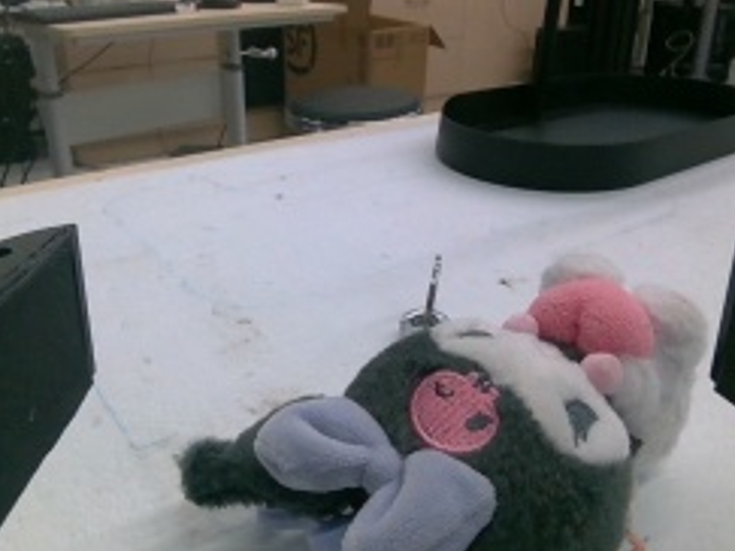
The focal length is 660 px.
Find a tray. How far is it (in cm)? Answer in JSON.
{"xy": [621, 122], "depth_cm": 54.7}
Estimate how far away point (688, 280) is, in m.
0.288
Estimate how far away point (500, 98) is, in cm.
53.0
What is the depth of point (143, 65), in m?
2.166
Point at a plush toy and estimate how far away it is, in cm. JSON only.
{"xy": [455, 473], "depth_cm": 12.0}
